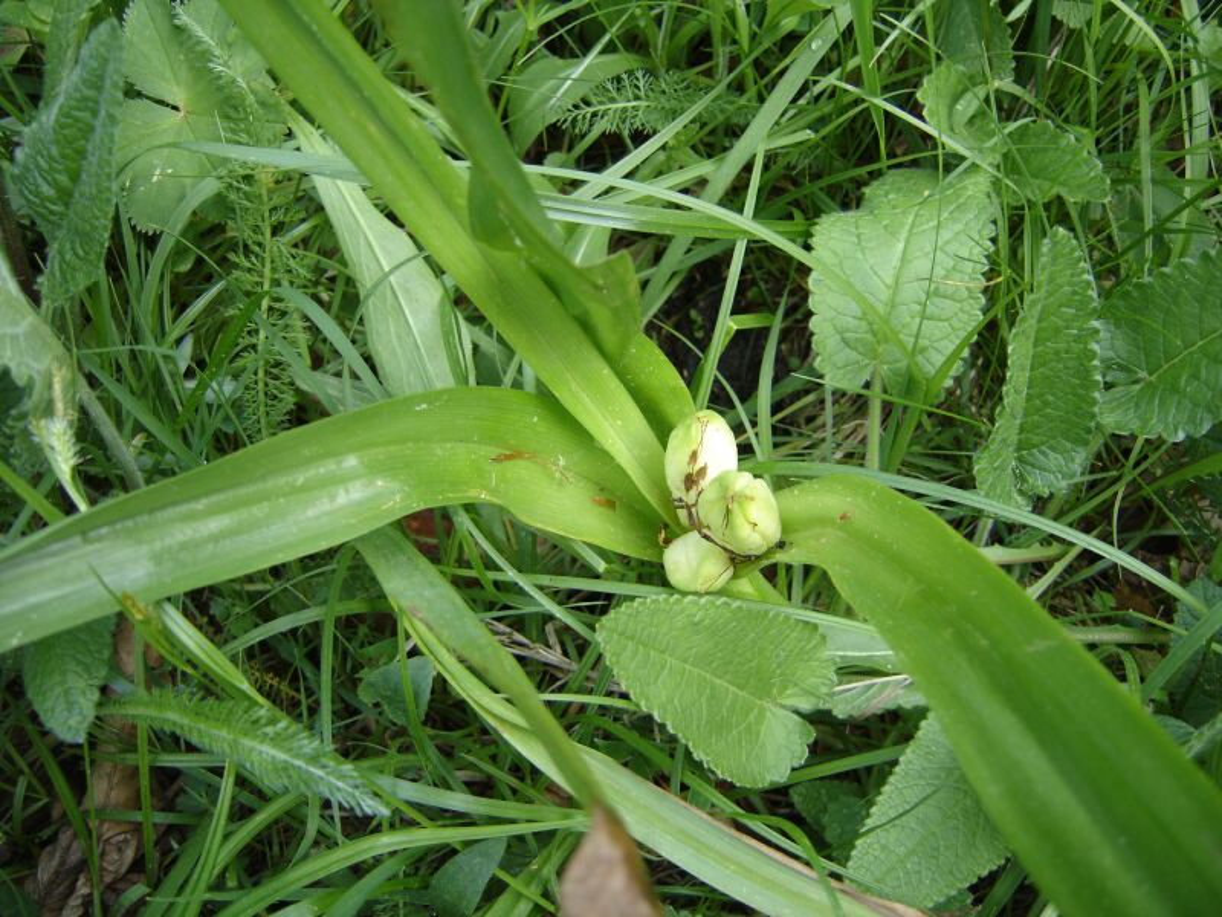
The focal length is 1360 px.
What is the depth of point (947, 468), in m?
0.40
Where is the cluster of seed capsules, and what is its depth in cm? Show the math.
Location: (714, 506)
Edges: (706, 411), (720, 587)
Apparent size = √((720 - 706)² + (587 - 411)²) = 177 px
Actual size ≈ 4.3 cm
Depth = focal length × actual size / apparent size = 1360 × 4.3 / 177 = 33.0 cm
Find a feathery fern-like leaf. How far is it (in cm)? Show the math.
Location: (255, 743)
Edges: (112, 700), (384, 807)
Apparent size = √((384 - 112)² + (807 - 700)²) = 292 px
Actual size ≈ 6.8 cm
Depth = focal length × actual size / apparent size = 1360 × 6.8 / 292 = 31.7 cm
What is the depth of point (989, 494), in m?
0.36
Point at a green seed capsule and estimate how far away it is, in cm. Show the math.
Location: (698, 457)
Edges: (678, 506), (714, 413)
Apparent size = √((714 - 678)² + (506 - 413)²) = 100 px
Actual size ≈ 2.4 cm
Depth = focal length × actual size / apparent size = 1360 × 2.4 / 100 = 32.6 cm
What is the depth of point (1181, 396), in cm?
36.1
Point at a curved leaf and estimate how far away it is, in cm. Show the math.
Location: (721, 679)
Edges: (608, 615), (813, 731)
Apparent size = √((813 - 608)² + (731 - 615)²) = 236 px
Actual size ≈ 5.7 cm
Depth = focal length × actual size / apparent size = 1360 × 5.7 / 236 = 32.8 cm
